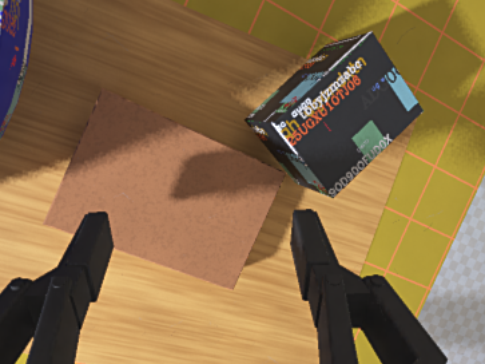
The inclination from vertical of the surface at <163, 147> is 90°.
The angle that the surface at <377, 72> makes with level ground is 0°.
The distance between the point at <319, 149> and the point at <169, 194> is 0.08 m.
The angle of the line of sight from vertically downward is 21°.
